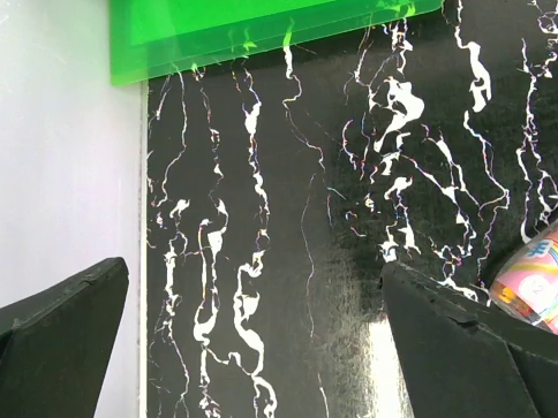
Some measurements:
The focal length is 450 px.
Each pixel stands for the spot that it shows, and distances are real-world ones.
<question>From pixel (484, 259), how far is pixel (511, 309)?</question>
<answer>~5.0 cm</answer>
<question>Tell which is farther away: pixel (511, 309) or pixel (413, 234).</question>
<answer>pixel (413, 234)</answer>
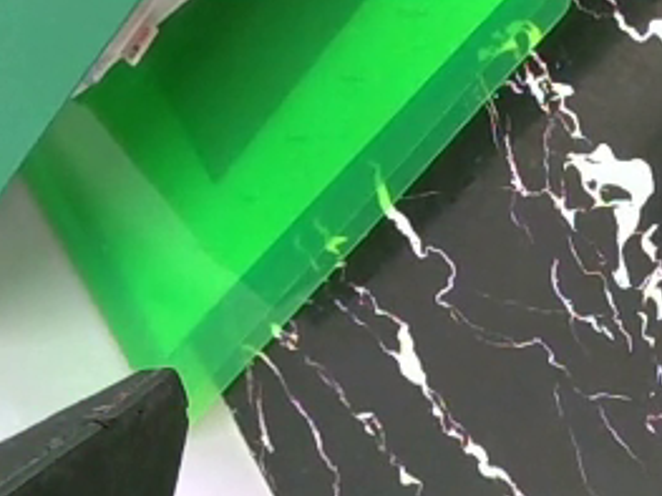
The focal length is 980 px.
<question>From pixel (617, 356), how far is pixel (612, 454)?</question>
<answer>~3.8 cm</answer>
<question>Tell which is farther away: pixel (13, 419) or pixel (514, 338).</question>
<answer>pixel (13, 419)</answer>
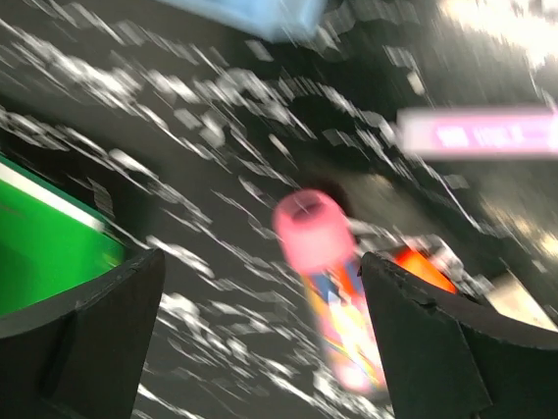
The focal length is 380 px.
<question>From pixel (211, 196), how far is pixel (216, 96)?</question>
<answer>~7.2 cm</answer>
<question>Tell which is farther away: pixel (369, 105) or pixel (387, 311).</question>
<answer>pixel (369, 105)</answer>
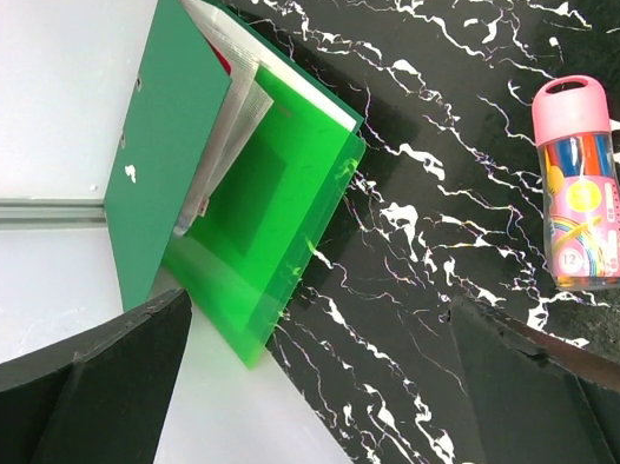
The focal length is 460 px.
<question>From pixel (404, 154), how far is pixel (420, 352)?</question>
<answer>~17.4 cm</answer>
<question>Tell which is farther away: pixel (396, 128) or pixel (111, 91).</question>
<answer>pixel (111, 91)</answer>
